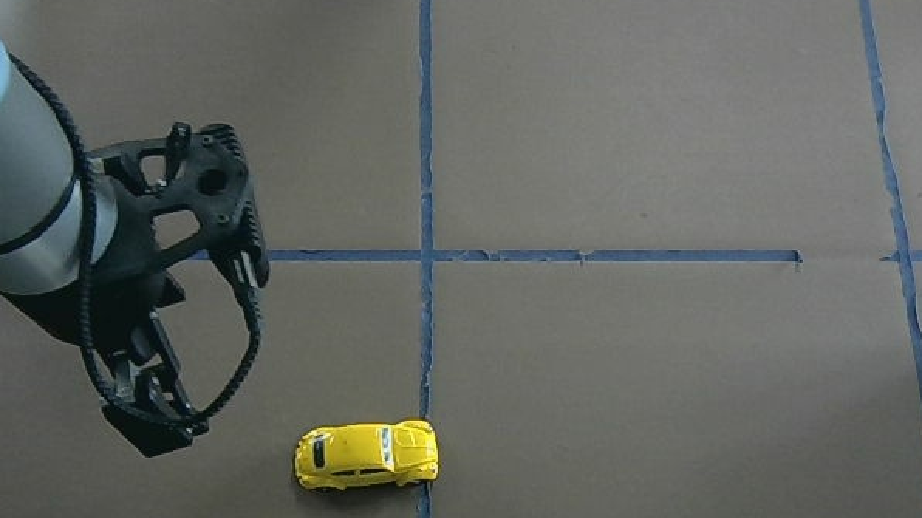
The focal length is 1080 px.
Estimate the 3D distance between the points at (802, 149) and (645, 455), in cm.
31.8
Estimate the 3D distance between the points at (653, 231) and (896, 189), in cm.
21.8
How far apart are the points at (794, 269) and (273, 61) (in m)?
0.490
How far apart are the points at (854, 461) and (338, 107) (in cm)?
52.2
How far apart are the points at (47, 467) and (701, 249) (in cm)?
55.1
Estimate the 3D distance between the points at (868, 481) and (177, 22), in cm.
71.2
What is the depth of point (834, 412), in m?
0.854
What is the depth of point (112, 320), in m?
0.545
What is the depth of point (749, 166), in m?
0.932
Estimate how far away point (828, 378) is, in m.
0.863
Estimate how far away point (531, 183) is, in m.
0.928
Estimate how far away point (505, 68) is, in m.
0.969
